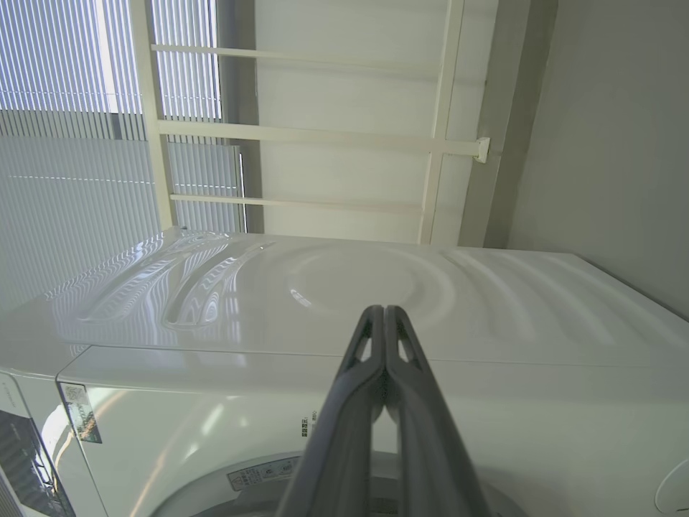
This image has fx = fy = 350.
Can you tell how much farther the camera is from the spot at pixel [331, 184] than from the washing machine at pixel [347, 286], in m? -> Approximately 0.581 m.
Along the viewing direction, how far away is the spot at pixel [227, 184], in m? -> Estimated at 1.036 m.
Tell me whether the spot at pixel [671, 58] is closer to the camera than the spot at pixel [162, 149]. True or false? -> true
